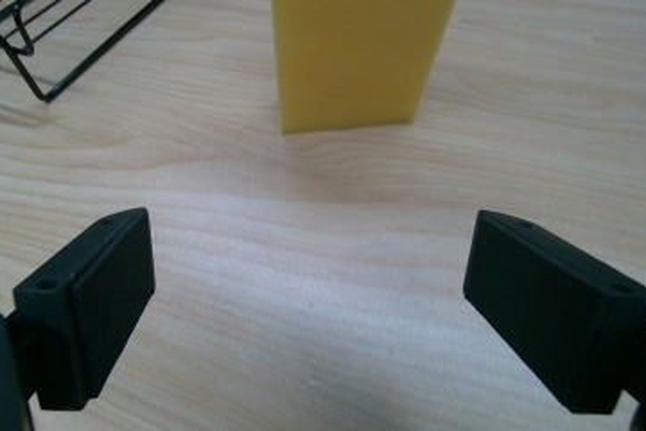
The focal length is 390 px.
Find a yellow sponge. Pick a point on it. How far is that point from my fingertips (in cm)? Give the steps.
Where the fingertips would meet: pixel (308, 238), depth ≈ 11.2 cm
Yellow sponge: pixel (356, 45), depth ≈ 15.8 cm
Forward = object depth - fingertip depth = 15.8 - 11.2 = 4.6 cm
Right of the fingertips ≈ 2.3 cm
Down from the fingertips ≈ -7.5 cm
Straight-line distance = sqrt(forward^2 + right^2 + down^2) = sqrt(4.6^2 + 2.3^2 + (-7.5)^2) = 9.1 cm
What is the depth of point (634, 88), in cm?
20.9
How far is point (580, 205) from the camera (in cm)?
17.0
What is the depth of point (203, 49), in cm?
25.4
